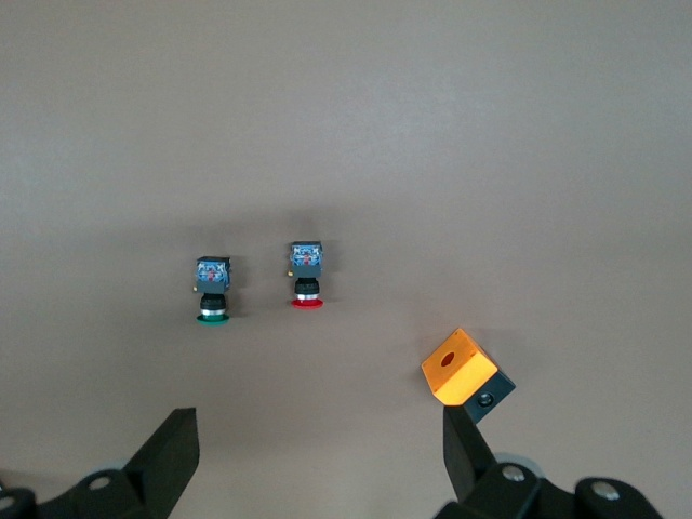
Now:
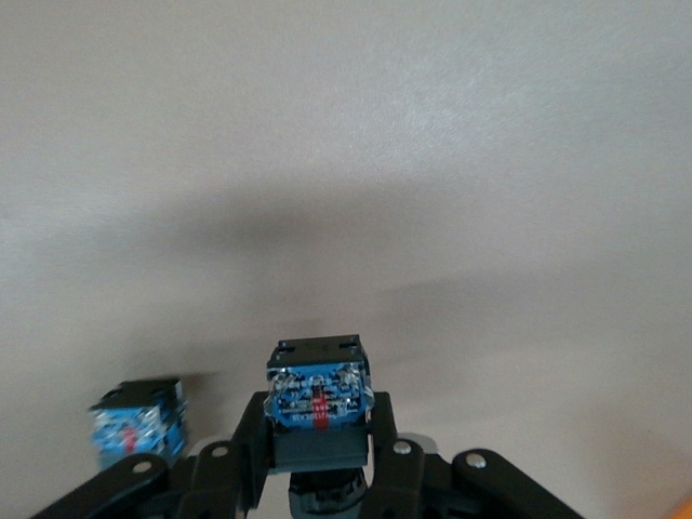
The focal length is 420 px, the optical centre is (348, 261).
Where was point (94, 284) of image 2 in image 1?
[201, 209]
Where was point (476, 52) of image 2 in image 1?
[373, 136]
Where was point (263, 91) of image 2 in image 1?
[287, 139]
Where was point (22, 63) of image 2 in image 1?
[190, 113]
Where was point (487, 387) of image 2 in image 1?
[366, 276]
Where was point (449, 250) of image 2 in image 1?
[355, 213]
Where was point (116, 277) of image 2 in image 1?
[211, 207]
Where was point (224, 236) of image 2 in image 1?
[262, 195]
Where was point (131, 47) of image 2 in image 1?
[236, 113]
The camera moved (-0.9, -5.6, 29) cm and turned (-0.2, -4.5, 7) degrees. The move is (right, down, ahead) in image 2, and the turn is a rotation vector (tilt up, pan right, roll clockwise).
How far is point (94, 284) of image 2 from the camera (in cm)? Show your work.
Match in image 1: (201, 209)
Lens distortion: small
Corrected for the turn = (201, 209) rotated by (0.2, 4.5, -7) degrees = (232, 225)
Parallax in x = 232 - 94 = 138 px
Pixels from centre = 232 - 348 = -116 px
Depth = (focal length · move right - pixels from centre · move ahead) / parallax = (420 · (-0.9) - (-116) · 29) / 138 = (-378 - (-3364)) / 138 = 2986 / 138 = 21.6 cm
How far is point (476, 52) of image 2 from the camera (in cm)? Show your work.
Match in image 1: (373, 136)
Lens distortion: small
Corrected for the turn = (373, 136) rotated by (0.2, 4.5, -7) degrees = (391, 129)
Parallax in x = 391 - 476 = -85 px
Pixels from centre = 391 - 348 = 43 px
Depth = (focal length · move right - pixels from centre · move ahead) / parallax = (420 · (-0.9) - 43 · 29) / (-85) = (-378 - 1247) / (-85) = -1625 / (-85) = 19.1 cm
